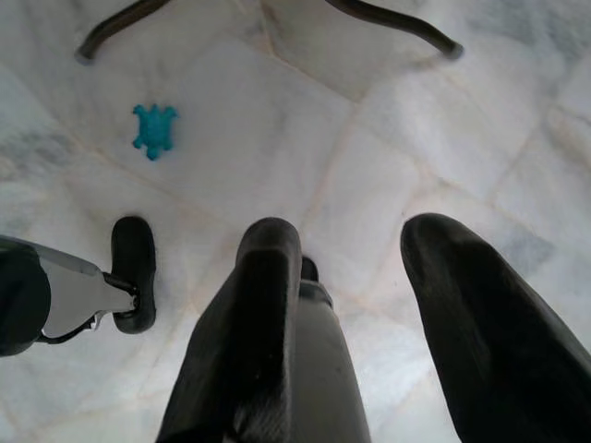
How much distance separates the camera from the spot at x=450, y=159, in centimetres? 62.8 cm
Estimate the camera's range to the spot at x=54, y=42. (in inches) 24.3 in
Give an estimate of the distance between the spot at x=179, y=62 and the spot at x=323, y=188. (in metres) 0.317 m
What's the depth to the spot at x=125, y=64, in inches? 24.2 in
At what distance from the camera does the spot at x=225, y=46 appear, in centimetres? 61.6 cm
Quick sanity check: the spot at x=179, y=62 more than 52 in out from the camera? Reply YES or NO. NO
